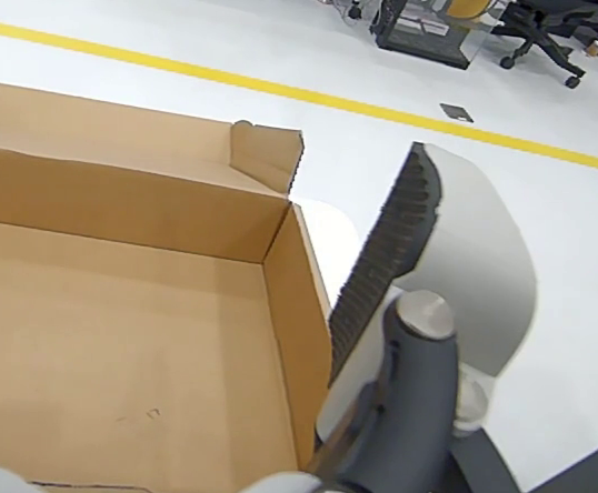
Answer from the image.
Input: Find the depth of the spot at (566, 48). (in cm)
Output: 345.7 cm
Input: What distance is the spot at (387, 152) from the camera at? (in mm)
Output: 2057 mm
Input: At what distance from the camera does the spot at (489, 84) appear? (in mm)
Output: 2845 mm
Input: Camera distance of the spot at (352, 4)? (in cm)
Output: 278.4 cm
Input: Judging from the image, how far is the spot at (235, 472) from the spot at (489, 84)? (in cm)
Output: 285.2 cm
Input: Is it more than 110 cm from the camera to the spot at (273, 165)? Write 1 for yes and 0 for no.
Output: 0
